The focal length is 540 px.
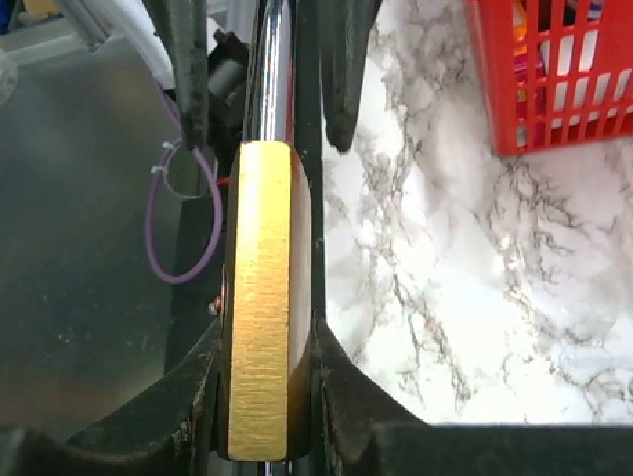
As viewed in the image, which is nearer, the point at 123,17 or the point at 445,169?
the point at 123,17

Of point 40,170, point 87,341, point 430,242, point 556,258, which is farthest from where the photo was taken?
point 40,170

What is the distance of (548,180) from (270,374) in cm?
47.9

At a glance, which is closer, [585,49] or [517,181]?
[585,49]

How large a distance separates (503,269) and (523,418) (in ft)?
0.416

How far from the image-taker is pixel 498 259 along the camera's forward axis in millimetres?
483

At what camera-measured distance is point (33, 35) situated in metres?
0.841

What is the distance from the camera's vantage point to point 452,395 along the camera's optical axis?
43.9 cm

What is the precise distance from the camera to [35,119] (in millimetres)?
749

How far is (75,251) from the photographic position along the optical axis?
615 mm

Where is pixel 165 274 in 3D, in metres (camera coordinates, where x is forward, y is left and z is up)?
(0.557, 0.157, -0.038)

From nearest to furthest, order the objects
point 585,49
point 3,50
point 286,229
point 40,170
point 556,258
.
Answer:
point 286,229 → point 585,49 → point 556,258 → point 40,170 → point 3,50

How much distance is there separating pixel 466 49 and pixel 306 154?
0.209 m

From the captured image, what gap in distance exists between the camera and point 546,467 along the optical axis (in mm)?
32

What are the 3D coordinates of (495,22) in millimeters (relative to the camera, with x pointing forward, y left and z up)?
(357, -115, 138)

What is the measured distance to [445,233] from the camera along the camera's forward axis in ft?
1.664

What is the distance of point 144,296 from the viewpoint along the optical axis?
0.561 m

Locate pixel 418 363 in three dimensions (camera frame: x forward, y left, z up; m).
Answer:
(0.458, -0.085, -0.106)

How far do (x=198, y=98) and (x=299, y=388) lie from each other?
6.5cm

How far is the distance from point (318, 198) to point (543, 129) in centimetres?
21.9

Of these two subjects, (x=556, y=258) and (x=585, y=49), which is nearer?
(x=585, y=49)

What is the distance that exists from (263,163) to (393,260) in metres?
0.412

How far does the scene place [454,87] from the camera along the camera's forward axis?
22.96 inches
